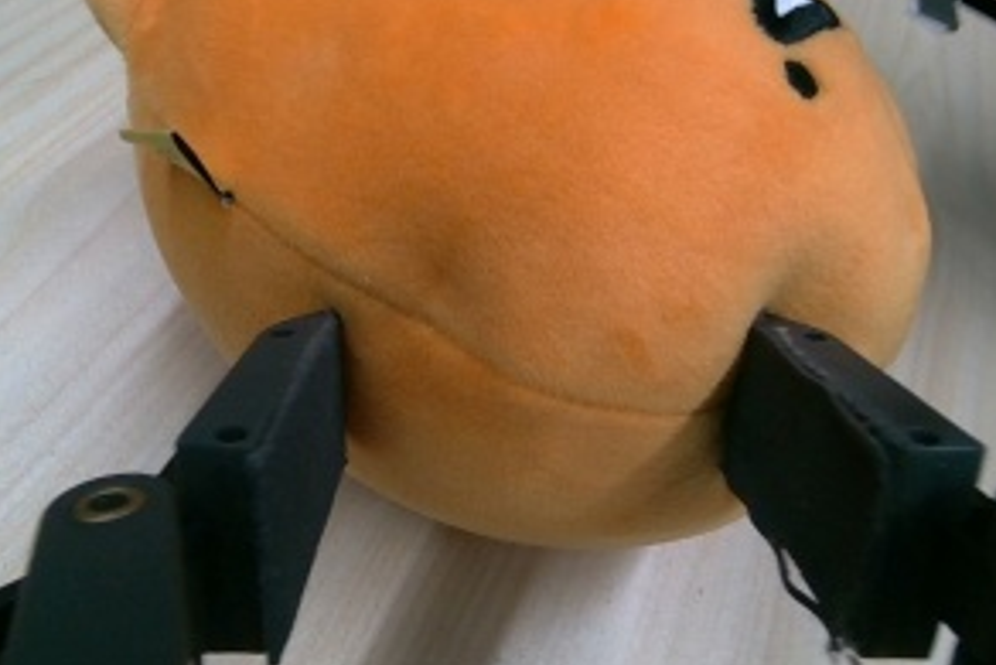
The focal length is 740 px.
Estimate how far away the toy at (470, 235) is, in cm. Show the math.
True size ≈ 11.1 cm
Edges: (155, 235), (929, 235)
Apparent size = 929 − 155 = 774 px
Distance = focal length × true size / apparent size = 740 × 11.1 / 774 = 10.6 cm
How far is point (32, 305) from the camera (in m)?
0.154
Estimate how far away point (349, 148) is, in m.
0.103
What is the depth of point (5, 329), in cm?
15.0
